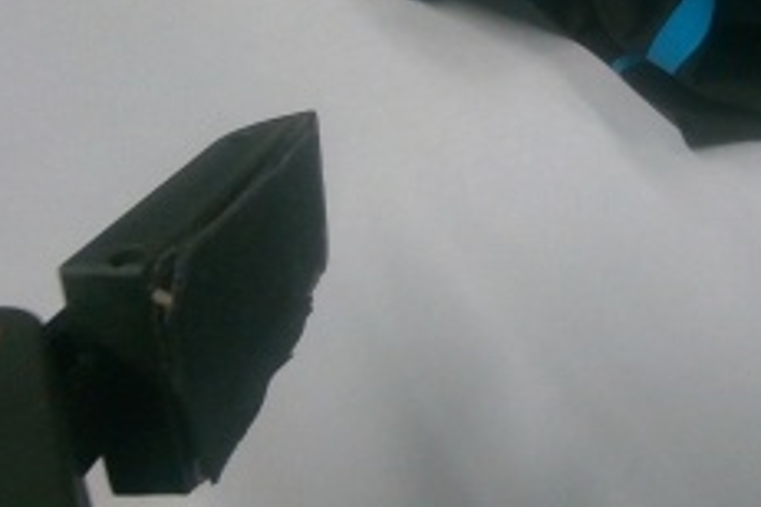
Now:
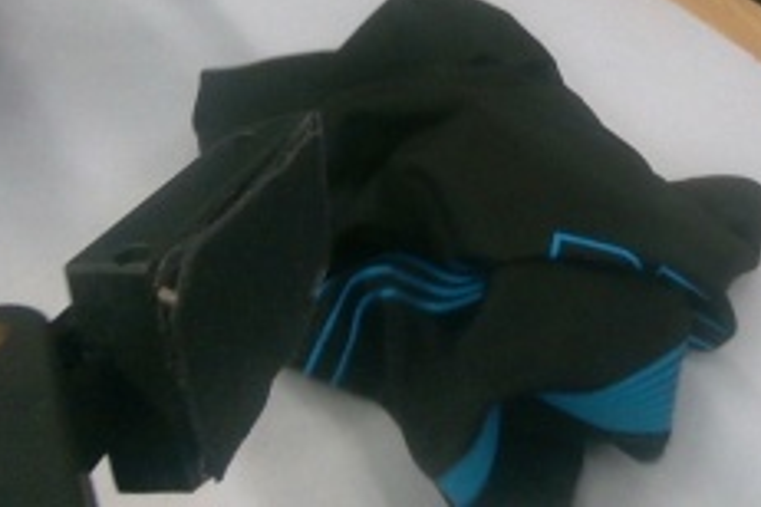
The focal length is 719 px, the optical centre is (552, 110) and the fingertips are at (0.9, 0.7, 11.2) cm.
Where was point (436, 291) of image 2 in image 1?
out of view
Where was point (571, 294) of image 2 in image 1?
out of view
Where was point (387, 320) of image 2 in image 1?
out of view
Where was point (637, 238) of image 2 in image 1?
out of view
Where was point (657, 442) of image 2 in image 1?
out of view
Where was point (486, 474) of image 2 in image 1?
[704, 36]
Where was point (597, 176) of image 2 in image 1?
out of view
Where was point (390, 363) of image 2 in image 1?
out of view
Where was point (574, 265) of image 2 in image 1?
out of view
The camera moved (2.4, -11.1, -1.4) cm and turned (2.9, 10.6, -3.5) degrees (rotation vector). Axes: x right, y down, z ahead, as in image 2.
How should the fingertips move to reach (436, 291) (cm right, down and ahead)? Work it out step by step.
In image 1: out of view, so can't triangulate
Depth ~ 23.5 cm
Right of the camera = (x - centre x) * depth / focal length = (436 - 552) * 23.5 / 719 = -3.8 cm
Down from the camera = (y - centre y) * depth / focal length = (291 - 110) * 23.5 / 719 = 5.9 cm
From the fingertips = (right, down, depth) - fingertips = (-3.8, 5.9, 23.5) - (0.9, 0.7, 11.2) = (-4.7, 5.2, 12.3) cm
Would the fingertips close on that exact spot? no
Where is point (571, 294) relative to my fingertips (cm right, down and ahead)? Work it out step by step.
In image 1: out of view, so can't triangulate
Depth ~ 20.9 cm
Right of the camera = (x - centre x) * depth / focal length = (571 - 552) * 20.9 / 719 = 0.6 cm
Down from the camera = (y - centre y) * depth / focal length = (294 - 110) * 20.9 / 719 = 5.3 cm
From the fingertips = (right, down, depth) - fingertips = (0.6, 5.3, 20.9) - (0.9, 0.7, 11.2) = (-0.3, 4.6, 9.7) cm
Would the fingertips close on that exact spot? no
